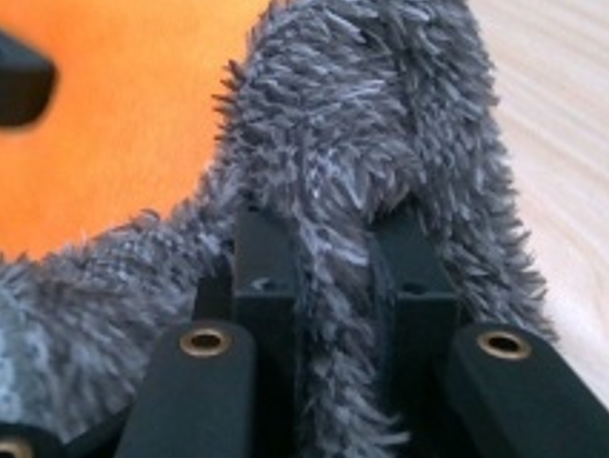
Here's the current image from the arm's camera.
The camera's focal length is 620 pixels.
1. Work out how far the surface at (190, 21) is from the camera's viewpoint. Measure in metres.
0.128
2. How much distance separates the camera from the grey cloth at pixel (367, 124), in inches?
3.8
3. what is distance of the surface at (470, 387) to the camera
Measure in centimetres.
6.6
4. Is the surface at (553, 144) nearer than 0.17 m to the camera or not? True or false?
false
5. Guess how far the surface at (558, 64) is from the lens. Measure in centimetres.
27.2
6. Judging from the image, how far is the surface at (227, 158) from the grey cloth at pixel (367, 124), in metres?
0.024
